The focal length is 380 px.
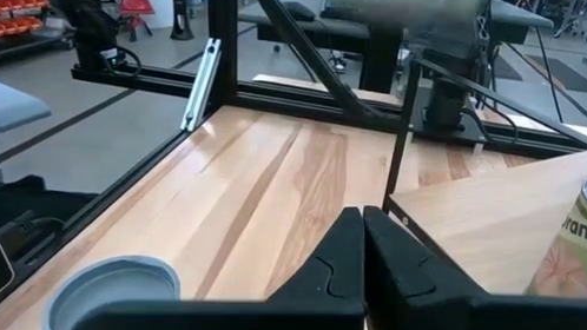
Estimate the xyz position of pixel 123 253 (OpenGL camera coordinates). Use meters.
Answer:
(-0.152, -0.080, -0.354)

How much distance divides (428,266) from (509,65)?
479.0 centimetres

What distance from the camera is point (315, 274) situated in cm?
6.7

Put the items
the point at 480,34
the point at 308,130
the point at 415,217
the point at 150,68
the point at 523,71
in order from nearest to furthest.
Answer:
the point at 415,217, the point at 480,34, the point at 308,130, the point at 150,68, the point at 523,71

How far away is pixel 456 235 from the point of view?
33.0 cm

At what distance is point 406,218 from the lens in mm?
352

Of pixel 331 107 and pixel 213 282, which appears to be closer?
pixel 213 282

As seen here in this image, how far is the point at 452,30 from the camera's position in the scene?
50.4 centimetres

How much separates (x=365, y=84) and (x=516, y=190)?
69.6cm

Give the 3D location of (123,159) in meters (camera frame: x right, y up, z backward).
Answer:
(-0.883, 0.029, -2.052)

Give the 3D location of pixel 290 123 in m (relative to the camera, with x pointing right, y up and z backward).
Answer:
(-0.003, 0.067, -0.614)

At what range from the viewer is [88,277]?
0.23 metres

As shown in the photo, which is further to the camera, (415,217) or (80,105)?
(80,105)

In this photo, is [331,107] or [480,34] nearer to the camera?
[480,34]

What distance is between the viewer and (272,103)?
0.64 m

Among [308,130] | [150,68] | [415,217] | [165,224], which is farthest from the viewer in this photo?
[150,68]

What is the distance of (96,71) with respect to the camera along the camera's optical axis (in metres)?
0.70

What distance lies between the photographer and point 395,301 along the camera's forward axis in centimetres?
6.7

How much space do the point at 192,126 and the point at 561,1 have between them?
219.78 inches

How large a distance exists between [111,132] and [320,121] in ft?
6.60

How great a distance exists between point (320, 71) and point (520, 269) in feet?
1.32

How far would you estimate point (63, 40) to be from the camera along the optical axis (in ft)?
11.62

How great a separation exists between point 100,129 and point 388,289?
2559mm
